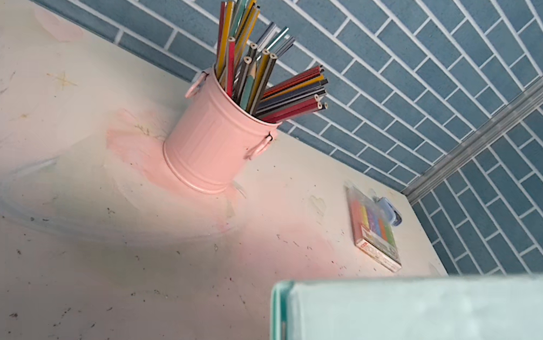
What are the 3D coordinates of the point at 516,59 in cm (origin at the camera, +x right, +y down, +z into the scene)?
(51.3, -21.3, 75.2)

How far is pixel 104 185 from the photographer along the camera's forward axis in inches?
14.16

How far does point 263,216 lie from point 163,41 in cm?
29.8

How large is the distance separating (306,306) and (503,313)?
3.7 cm

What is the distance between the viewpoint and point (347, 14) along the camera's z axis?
23.77 inches

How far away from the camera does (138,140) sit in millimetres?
429

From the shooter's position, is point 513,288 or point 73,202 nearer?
point 513,288

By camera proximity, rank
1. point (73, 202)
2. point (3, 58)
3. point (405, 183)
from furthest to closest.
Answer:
point (405, 183), point (3, 58), point (73, 202)

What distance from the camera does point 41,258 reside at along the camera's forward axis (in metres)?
0.281

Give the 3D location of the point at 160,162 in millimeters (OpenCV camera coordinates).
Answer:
(-129, -6, 429)

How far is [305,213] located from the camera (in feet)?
1.846

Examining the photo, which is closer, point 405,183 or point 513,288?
point 513,288

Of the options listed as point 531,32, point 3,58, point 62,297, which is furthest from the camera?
point 531,32

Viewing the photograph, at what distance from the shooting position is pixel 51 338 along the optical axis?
25.1cm

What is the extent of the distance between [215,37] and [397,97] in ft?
1.289

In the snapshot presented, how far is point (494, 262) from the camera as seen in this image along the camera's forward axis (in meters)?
0.787

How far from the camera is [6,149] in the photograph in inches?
12.61

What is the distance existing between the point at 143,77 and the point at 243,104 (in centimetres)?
21.1

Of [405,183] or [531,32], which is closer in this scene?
[531,32]

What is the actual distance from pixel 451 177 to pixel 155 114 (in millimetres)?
767

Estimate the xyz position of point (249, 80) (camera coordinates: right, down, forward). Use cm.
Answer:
(-2.1, -7.8, 35.4)

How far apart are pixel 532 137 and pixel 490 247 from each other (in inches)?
9.88

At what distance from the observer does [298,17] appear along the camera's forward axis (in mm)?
590
